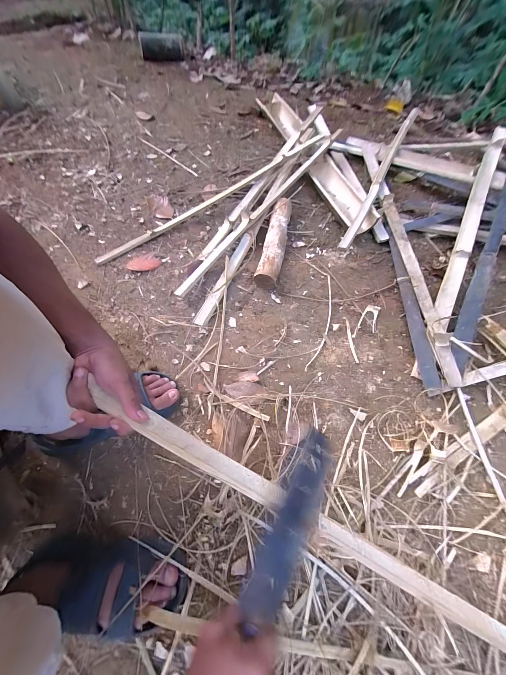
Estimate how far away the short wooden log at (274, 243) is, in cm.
73.3
